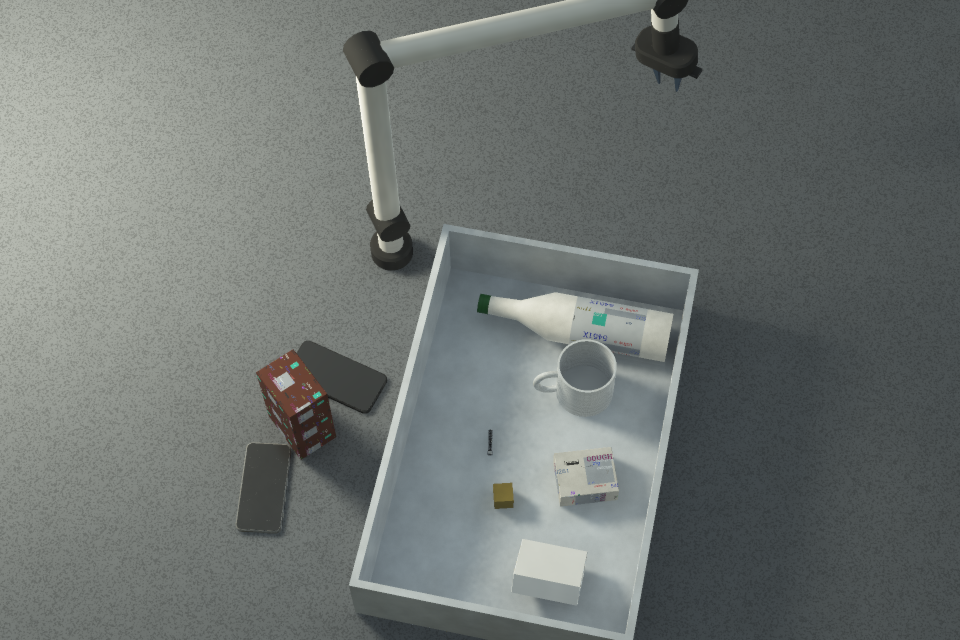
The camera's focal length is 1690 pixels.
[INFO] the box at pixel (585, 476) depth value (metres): 2.52
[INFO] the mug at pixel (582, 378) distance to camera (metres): 2.63
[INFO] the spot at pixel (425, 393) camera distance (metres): 2.62
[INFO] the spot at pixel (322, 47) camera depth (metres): 2.94
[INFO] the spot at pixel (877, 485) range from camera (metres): 2.55
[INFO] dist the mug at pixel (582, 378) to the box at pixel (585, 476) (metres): 0.18
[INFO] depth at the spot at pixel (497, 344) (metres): 2.66
